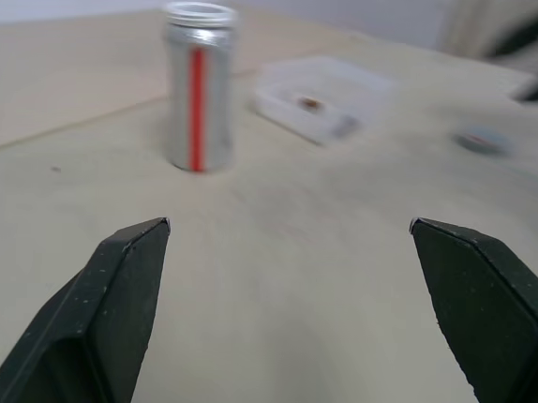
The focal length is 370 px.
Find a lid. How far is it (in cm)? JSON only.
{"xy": [182, 13], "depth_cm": 24.2}
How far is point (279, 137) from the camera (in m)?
0.36
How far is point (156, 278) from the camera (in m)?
0.09
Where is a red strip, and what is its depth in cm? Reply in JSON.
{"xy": [198, 57], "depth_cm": 24.8}
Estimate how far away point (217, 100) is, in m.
0.27
